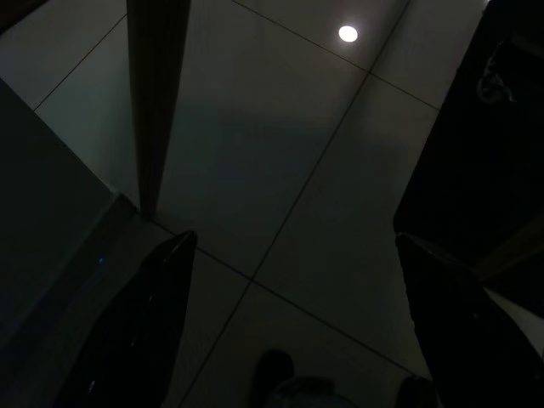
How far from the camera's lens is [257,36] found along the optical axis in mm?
859

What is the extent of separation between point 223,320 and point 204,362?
0.080 m

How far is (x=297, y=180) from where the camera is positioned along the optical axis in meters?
0.757

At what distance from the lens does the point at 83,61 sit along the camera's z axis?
0.813 metres

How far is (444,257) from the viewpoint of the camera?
85 mm

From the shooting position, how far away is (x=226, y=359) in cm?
61.4

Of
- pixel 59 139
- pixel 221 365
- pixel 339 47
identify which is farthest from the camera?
pixel 339 47

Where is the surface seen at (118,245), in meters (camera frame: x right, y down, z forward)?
(-0.292, 0.080, 0.646)

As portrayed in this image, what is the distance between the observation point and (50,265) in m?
0.538

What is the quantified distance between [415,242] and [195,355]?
60.1 cm

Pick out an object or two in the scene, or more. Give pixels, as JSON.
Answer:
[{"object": "floor", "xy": [280, 171]}]

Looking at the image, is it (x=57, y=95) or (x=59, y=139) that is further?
(x=57, y=95)

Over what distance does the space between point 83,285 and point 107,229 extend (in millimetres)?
106

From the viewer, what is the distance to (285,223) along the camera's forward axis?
71.3cm

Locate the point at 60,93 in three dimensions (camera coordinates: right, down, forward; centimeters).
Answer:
(-49.1, -25.7, 78.4)

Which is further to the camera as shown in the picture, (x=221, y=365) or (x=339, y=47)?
(x=339, y=47)

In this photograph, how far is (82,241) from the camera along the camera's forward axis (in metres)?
0.585

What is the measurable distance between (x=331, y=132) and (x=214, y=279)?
0.437 metres
